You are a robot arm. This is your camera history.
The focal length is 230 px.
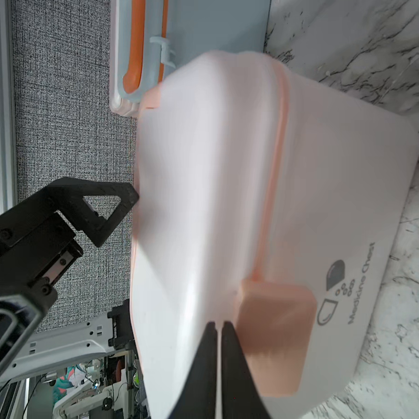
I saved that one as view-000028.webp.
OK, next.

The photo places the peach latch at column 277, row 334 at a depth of 9.8 cm.
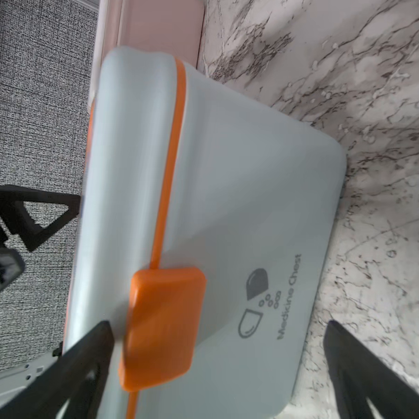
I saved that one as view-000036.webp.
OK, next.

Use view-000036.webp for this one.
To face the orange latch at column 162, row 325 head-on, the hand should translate 2.4 cm to the left and 0.2 cm up.
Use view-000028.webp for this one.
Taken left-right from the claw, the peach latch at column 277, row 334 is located 2.4 cm to the right.
